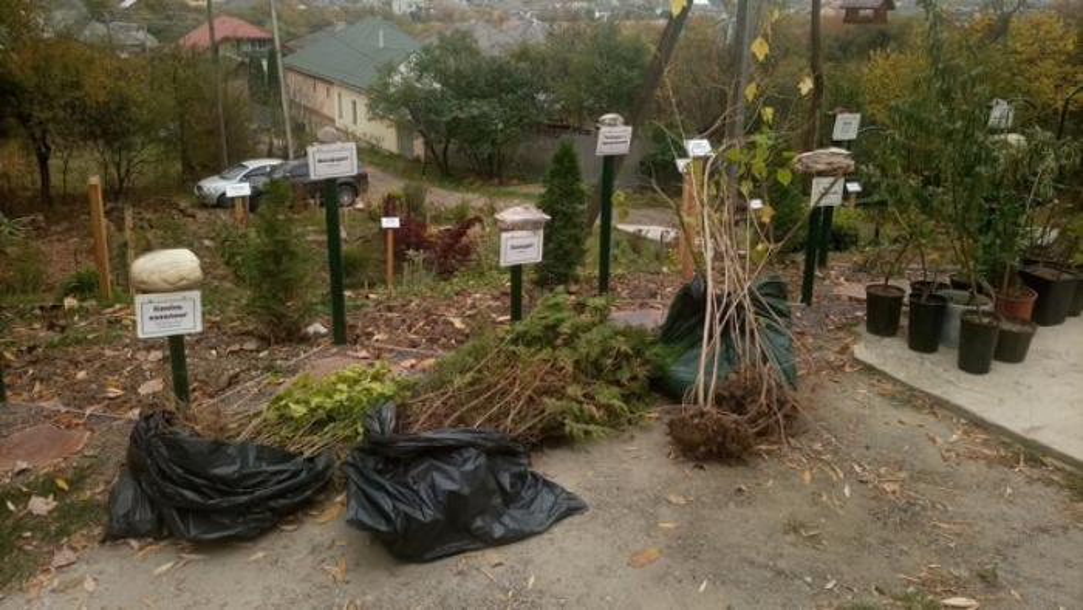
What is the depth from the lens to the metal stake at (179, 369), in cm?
365.6
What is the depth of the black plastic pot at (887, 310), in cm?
518.8
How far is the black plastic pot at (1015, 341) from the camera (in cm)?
473.4
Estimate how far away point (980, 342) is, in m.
4.586
